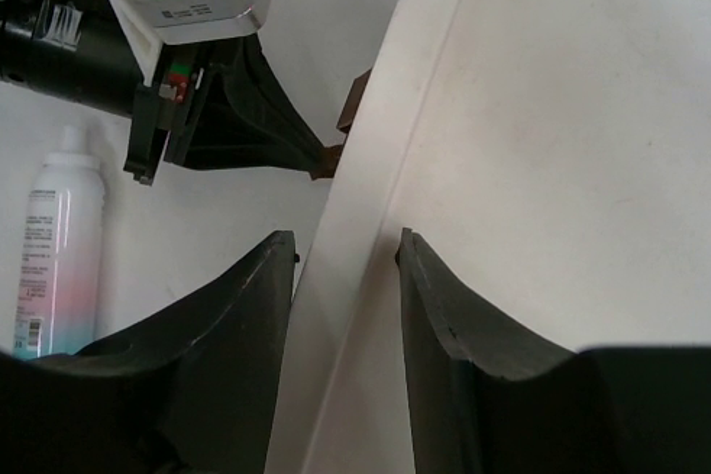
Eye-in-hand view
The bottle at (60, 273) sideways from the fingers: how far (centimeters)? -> 18.5 centimeters to the left
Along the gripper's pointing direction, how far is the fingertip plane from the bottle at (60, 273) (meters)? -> 0.091 meters
